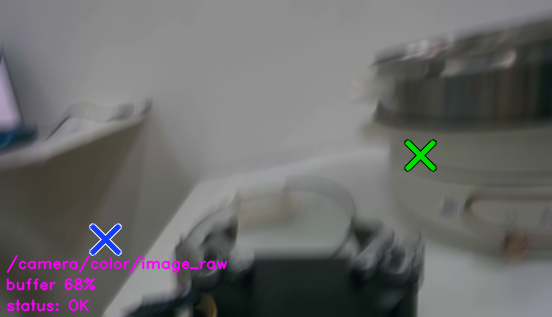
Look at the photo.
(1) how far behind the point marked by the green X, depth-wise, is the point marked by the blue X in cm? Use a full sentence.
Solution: The point marked by the blue X sits deeper in the scene than the point marked by the green X, by 55.2 cm.
